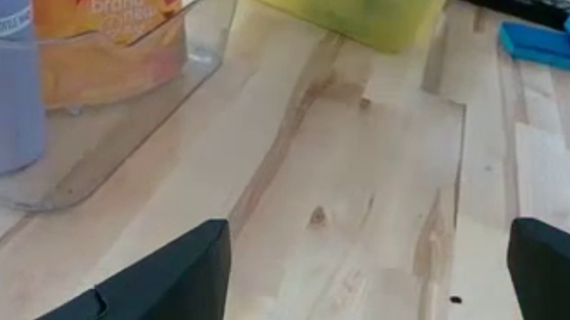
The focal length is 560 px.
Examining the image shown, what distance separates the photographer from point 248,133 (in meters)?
0.387

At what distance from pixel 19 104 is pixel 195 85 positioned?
5.68 inches

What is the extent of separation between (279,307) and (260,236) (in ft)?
0.157

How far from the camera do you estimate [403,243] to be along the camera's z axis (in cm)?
32.8

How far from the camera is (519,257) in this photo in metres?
0.101

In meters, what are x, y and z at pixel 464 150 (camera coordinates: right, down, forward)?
(0.137, -0.007, 0.418)

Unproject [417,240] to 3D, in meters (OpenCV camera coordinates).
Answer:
(0.080, 0.048, 0.333)

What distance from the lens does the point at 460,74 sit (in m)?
0.522

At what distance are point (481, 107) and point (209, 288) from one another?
1.424 ft

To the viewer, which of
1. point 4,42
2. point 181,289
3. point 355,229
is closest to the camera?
point 181,289

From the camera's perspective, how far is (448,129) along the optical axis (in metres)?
0.440

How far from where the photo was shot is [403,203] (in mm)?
357

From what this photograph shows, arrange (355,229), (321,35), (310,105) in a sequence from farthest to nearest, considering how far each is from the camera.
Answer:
(321,35), (310,105), (355,229)

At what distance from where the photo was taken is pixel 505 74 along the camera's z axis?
541 mm

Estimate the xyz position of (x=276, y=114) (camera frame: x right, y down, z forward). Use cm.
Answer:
(-0.6, -3.4, 41.3)

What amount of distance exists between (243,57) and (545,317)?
0.404 m

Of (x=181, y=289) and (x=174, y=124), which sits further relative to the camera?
(x=174, y=124)

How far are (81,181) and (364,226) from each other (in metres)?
0.164

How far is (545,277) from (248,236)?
0.758 feet

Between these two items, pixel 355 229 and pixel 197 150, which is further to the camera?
pixel 197 150

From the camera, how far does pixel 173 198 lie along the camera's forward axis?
0.323 meters

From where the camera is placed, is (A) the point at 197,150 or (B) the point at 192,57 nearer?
(A) the point at 197,150

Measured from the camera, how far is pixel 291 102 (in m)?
0.430
